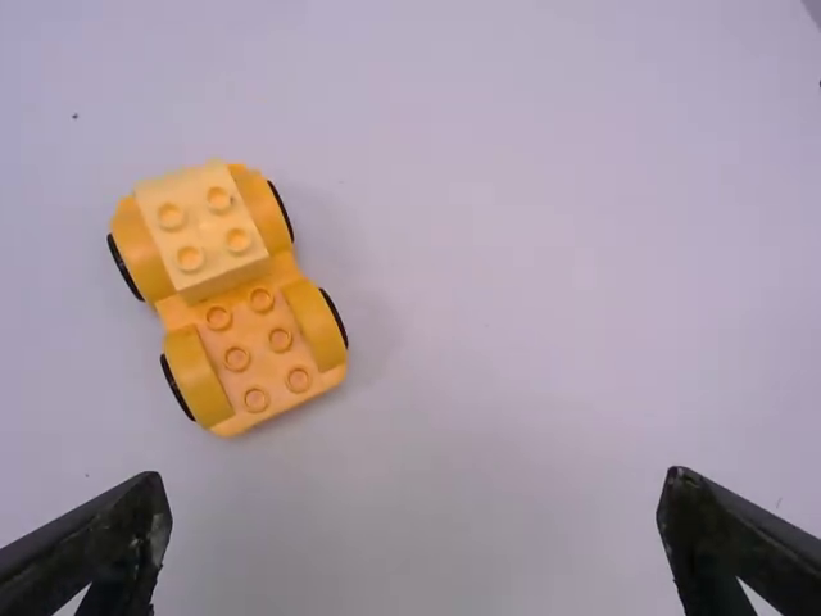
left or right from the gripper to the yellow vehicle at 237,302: Left.
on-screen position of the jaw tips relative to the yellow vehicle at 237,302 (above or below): Below.
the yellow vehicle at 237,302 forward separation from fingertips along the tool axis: 4 in.
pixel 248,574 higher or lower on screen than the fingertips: Lower.
